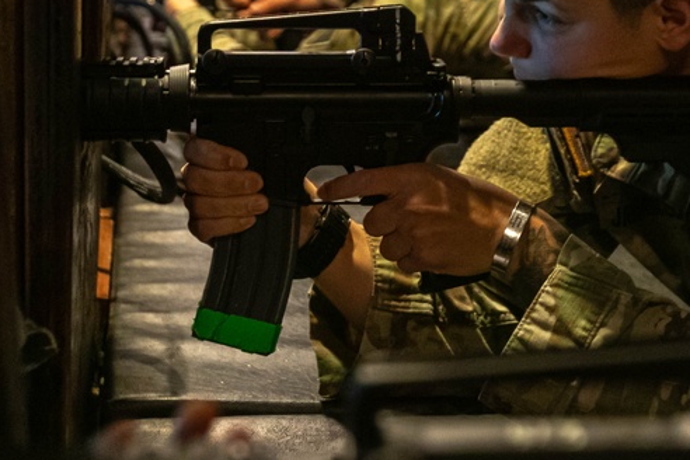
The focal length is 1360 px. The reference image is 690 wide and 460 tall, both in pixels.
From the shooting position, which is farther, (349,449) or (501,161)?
(501,161)

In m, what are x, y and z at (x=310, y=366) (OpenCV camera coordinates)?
(-0.04, 0.15, 1.51)

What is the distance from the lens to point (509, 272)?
129cm

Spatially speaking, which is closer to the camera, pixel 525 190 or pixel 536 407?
pixel 536 407

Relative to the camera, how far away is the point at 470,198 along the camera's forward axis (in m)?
1.27

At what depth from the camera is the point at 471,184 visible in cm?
127

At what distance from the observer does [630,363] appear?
504mm

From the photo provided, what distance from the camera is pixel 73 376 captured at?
3.82 feet

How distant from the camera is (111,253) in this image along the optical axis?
1714 millimetres

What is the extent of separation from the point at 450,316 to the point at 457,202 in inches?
9.3

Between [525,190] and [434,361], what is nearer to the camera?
[434,361]

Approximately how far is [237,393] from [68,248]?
0.41m

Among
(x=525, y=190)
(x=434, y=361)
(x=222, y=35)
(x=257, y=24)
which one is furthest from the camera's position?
(x=222, y=35)

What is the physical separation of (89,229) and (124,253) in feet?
2.21

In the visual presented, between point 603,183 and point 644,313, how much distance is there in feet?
1.13

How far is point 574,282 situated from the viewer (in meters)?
1.23

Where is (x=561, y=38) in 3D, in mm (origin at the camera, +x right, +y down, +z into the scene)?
(204, -180, 1273)

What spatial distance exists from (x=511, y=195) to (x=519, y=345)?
0.48ft

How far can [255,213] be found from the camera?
48.8 inches

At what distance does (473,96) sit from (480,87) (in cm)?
1

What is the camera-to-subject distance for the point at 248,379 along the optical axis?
1.46 metres

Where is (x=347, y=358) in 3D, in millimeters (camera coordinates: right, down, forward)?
(2, 134, 1445)

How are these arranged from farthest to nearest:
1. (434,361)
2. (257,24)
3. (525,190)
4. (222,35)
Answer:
1. (222,35)
2. (525,190)
3. (257,24)
4. (434,361)
